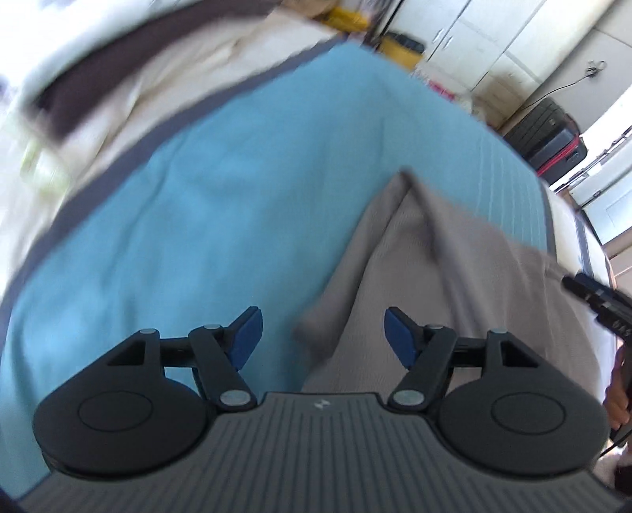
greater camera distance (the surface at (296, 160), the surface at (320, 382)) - The surface at (296, 160).
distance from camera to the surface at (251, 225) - 22.3 centimeters.
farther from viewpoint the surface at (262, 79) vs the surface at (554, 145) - The surface at (554, 145).
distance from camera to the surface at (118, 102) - 17.4 centimeters.
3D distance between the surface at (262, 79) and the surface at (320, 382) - 33.0 centimeters.
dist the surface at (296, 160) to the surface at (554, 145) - 119.2 centimeters.
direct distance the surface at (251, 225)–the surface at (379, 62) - 43.0 centimeters.
